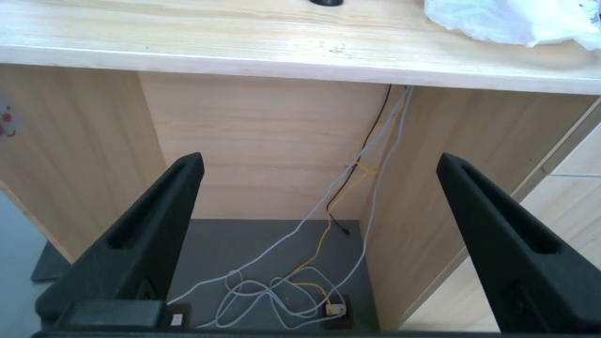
Q1. which one is more distant the point at column 37, row 244 or the point at column 33, row 56
A1. the point at column 37, row 244

Q2. From where this photo was taken, how far away is the light wooden counter located at column 235, row 38?
A2. roughly 0.332 metres

Q3. Is it more than 0.2 metres from the camera to the point at column 351, row 34?
A3. yes

Q4. Quick one: the point at column 448, row 232 nearer the lens than the point at column 232, row 196?
A4. yes

Q5. is the point at column 281, row 240 closer than 0.7 metres to the camera
A5. no

Q6. Using depth, how far is the light wooden counter located at column 235, row 38 from the point at column 37, row 244?
A6. roughly 1.256 metres

